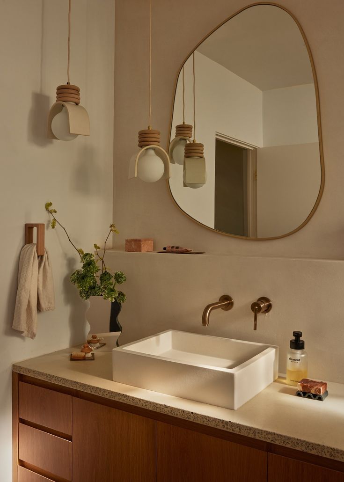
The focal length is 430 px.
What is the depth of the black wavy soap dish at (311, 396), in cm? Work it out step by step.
Edge pixels: (295, 395), (328, 395)
Physical size ≈ 10.4 cm
Size in the image = 328 − 295 = 33 px
Distance = focal length × physical size ÷ size in the image = 430 × 10.4 ÷ 33 = 135.5 cm
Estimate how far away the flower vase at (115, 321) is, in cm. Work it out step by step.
Edge pixels: (116, 301), (116, 346)
Physical size ≈ 20.8 cm
Size in the image = 346 − 301 = 45 px
Distance = focal length × physical size ÷ size in the image = 430 × 20.8 ÷ 45 = 198.8 cm
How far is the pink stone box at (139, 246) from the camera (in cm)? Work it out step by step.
Edge pixels: (124, 245), (153, 245)
Physical size ≈ 13.8 cm
Size in the image = 153 − 124 = 29 px
Distance = focal length × physical size ÷ size in the image = 430 × 13.8 ÷ 29 = 204.6 cm
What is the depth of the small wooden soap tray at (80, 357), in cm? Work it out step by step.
Edge pixels: (70, 356), (94, 356)
Physical size ≈ 10.4 cm
Size in the image = 94 − 70 = 24 px
Distance = focal length × physical size ÷ size in the image = 430 × 10.4 ÷ 24 = 186.3 cm
